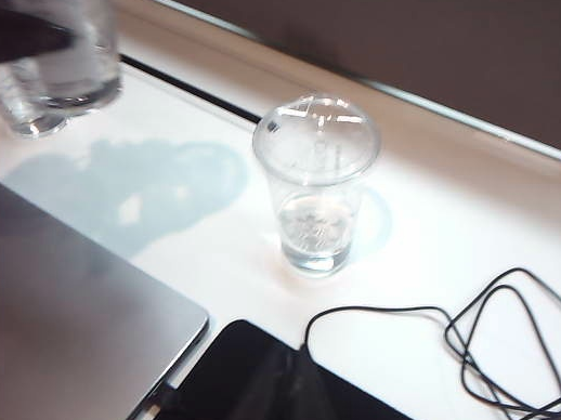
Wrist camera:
Question: Compute the distance along the gripper's forward axis from the finger tips to the taller cup seen at (313, 186). Report lengths in m. Tell me briefly.
Answer: About 0.222 meters, forward only.

